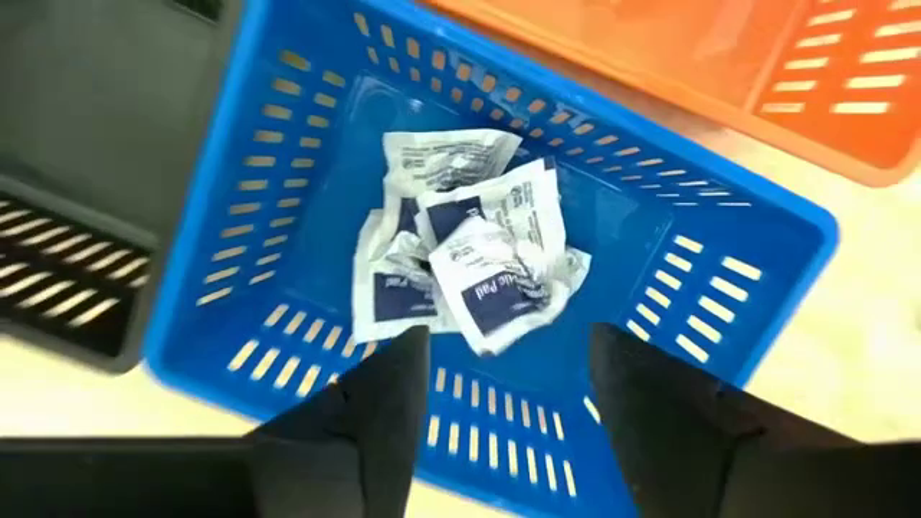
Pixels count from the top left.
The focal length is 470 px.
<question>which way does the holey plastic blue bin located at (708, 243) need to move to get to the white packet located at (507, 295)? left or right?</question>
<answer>Left</answer>
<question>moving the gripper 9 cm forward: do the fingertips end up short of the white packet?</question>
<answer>Nope</answer>
